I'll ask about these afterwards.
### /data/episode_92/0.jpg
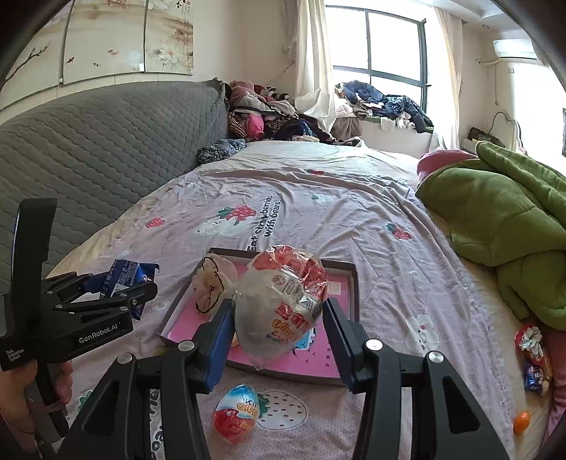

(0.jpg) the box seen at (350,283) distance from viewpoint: 39 cm
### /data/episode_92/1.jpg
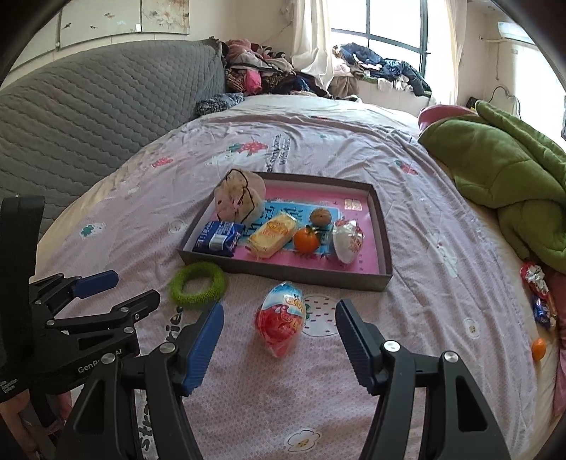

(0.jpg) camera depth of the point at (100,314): 11 cm
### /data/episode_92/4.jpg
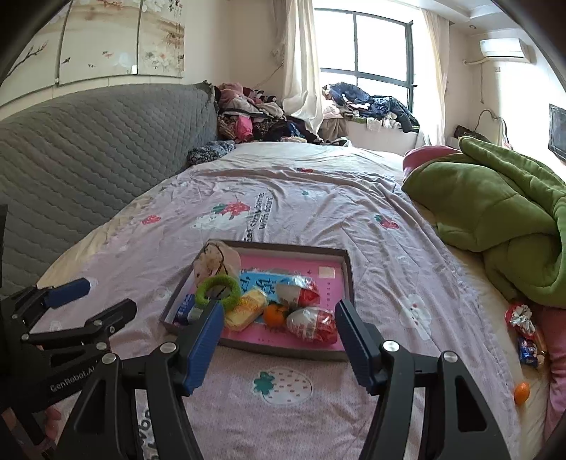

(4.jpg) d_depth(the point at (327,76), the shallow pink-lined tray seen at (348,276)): 195 cm
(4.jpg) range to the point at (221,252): 38 cm
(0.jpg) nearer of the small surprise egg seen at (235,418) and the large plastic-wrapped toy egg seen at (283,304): The large plastic-wrapped toy egg
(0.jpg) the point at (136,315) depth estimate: 16 cm
